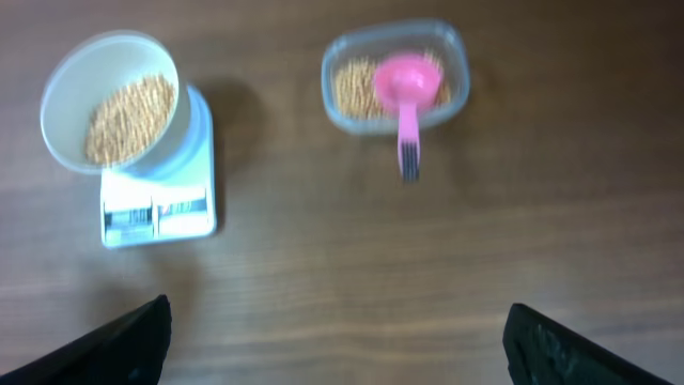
Query: Find the left/right offset of the pink plastic scoop relative to the tips of the gripper.
1) 8.0cm left
2) 8.0cm right
Result: 2)
Query: Find the left/right offset of the container near [419, 35] relative to the tips of the gripper.
1) 9.1cm left
2) 9.1cm right
Result: 2)
Query: To point my fingers straight at the pink plastic scoop, up or down in my image?
1) down
2) up
Result: 2)
Query: Find the gripper-frame vertical offset from the pointing axis to the container near [419, 35].
1) 7.0cm down
2) 7.0cm up
Result: 2)
Query: I'd like the distance from the camera to the container near [419, 35].
1) 40.0cm
2) 9.9cm
3) 19.9cm
Result: 1)
